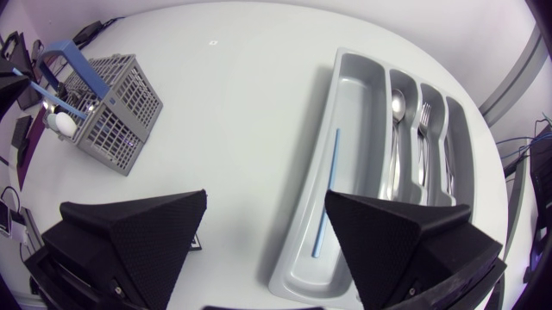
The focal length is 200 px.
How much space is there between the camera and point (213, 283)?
18.5cm

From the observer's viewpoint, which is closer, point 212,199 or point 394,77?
point 212,199

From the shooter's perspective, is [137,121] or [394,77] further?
[394,77]

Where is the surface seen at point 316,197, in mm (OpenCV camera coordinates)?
(60, 64, 229)

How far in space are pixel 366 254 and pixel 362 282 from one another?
0.01 metres

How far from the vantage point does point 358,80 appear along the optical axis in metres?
0.31

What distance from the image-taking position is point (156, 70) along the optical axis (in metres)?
0.36

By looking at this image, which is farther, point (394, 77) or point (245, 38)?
point (245, 38)

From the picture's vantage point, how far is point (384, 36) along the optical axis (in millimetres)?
410

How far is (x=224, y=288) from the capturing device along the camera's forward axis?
18.3 cm

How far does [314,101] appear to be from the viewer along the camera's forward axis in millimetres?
301

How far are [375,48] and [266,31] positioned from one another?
10.47 inches

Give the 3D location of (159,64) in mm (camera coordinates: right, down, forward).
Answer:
(-246, -185, 371)

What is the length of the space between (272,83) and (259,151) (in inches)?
5.04

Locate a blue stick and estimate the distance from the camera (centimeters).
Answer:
(334,159), 25.1 centimeters

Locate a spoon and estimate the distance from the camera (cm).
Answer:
[396, 108], 27.0 cm

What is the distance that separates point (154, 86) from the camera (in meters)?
0.34

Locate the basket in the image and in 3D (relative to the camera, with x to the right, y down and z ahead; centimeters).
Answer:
(116, 112), at (-19.5, -4.2, 19.5)

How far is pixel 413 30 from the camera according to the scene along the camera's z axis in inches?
16.19

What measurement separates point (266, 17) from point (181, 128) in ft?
1.23
